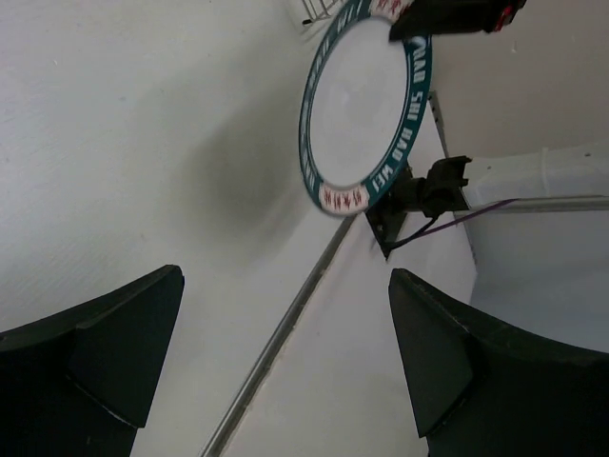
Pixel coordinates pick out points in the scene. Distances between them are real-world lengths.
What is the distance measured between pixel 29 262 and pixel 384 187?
29.8 cm

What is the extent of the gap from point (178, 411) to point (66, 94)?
296 millimetres

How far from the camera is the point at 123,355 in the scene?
102mm

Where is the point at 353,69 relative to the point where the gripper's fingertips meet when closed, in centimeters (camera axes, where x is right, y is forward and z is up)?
(4.9, 13.7, 14.2)

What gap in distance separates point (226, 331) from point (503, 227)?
0.891 metres

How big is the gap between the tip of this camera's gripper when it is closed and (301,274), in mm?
357

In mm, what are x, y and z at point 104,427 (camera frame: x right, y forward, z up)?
(-49, 93, -49)

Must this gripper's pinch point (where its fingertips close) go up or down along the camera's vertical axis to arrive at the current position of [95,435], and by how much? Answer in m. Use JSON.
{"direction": "down", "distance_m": 0.033}

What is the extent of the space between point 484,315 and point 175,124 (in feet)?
1.108

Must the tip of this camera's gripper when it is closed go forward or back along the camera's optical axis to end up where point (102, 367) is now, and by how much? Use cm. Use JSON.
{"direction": "back", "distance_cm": 5.8}

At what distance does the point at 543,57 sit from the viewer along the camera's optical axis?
0.703 m

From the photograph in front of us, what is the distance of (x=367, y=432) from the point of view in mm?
629

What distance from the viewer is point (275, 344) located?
1.521 ft

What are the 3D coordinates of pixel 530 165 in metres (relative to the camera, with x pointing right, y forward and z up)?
(0.324, 0.515, 0.093)

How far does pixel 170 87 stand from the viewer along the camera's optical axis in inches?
13.99

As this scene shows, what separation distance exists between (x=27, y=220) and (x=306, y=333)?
0.347 m

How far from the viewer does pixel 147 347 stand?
119mm

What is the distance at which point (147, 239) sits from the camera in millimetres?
336

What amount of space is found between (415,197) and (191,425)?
485 millimetres

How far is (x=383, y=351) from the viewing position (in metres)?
0.672

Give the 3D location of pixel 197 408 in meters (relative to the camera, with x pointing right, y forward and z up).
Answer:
(-0.101, 0.375, -0.179)

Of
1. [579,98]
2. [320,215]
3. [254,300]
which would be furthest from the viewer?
[579,98]

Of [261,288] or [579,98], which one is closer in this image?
[261,288]

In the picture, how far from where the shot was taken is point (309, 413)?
50.6 cm

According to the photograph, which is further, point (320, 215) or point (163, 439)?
point (320, 215)

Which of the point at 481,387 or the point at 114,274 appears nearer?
the point at 481,387

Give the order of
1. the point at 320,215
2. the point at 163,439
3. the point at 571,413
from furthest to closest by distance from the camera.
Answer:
the point at 320,215, the point at 163,439, the point at 571,413
